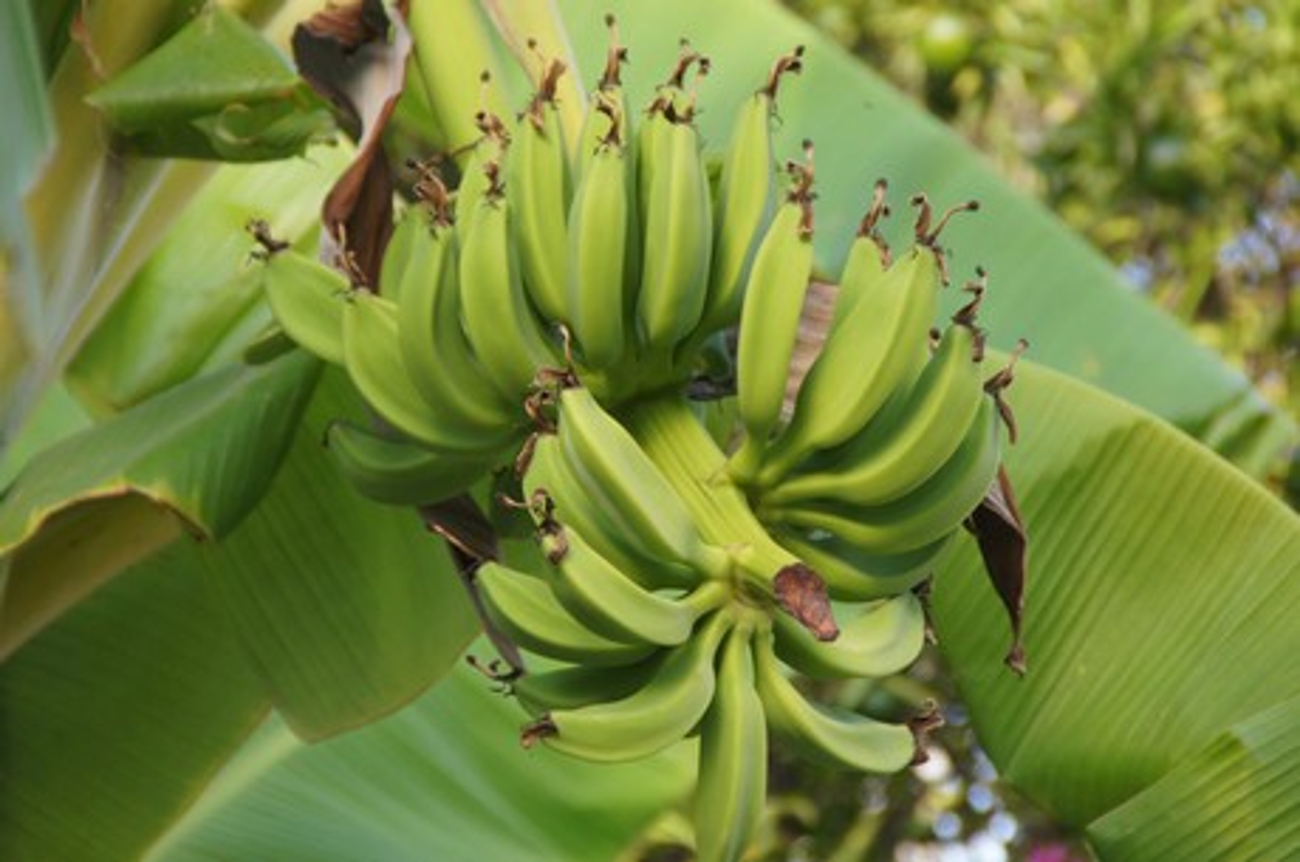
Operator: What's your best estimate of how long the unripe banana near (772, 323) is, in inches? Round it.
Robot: Probably 6 inches.
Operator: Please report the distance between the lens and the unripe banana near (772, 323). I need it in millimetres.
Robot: It's about 1496 millimetres away.
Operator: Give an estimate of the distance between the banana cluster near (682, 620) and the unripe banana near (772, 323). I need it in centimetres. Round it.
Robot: Just about 16 centimetres.
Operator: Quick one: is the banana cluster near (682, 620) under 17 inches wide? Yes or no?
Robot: yes
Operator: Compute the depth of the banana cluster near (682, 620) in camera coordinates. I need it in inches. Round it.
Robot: Approximately 56 inches.
